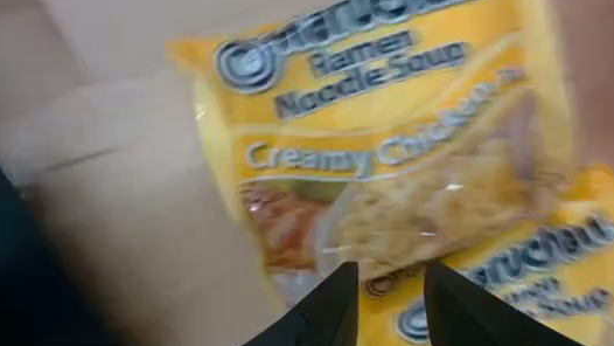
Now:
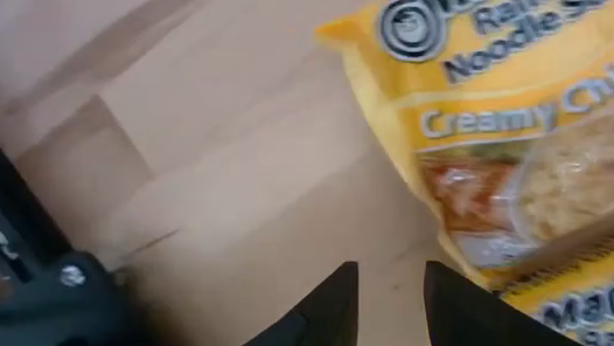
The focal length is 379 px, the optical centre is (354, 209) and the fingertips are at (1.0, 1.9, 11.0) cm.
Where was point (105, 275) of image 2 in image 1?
[12, 185]
